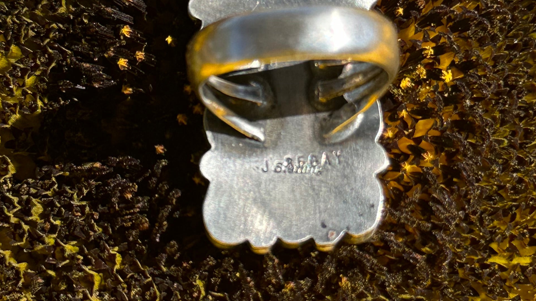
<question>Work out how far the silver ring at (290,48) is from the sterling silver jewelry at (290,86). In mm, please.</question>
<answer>I'd say 17 mm.</answer>
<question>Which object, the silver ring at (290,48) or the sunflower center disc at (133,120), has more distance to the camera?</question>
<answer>Farther: the sunflower center disc</answer>
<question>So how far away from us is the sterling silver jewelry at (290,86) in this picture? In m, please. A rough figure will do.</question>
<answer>Close to 0.16 m.</answer>
